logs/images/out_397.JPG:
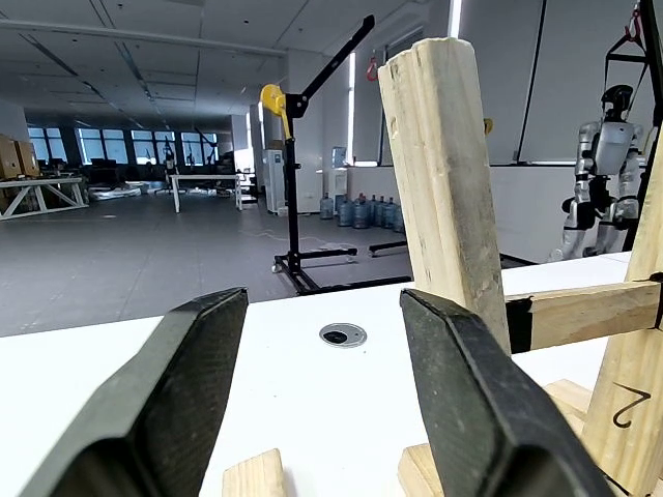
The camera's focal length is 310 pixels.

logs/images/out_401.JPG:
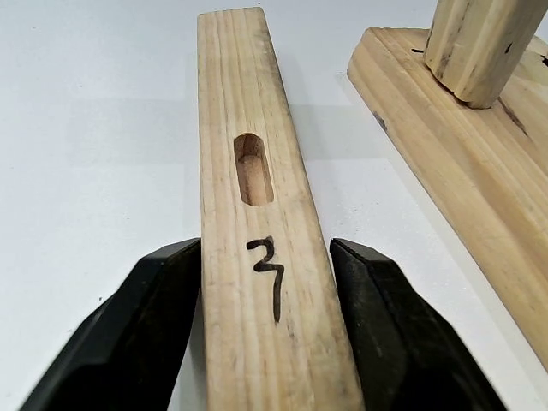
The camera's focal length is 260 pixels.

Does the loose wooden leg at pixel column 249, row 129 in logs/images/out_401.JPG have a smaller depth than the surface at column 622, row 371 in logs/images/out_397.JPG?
yes
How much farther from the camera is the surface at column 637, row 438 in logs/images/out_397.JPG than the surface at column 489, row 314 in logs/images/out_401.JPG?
6.6cm
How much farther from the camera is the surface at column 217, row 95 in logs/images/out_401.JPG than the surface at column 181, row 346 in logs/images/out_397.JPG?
5.6cm
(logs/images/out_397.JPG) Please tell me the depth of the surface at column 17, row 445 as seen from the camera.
22.9cm
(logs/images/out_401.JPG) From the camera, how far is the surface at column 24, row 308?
9.3cm
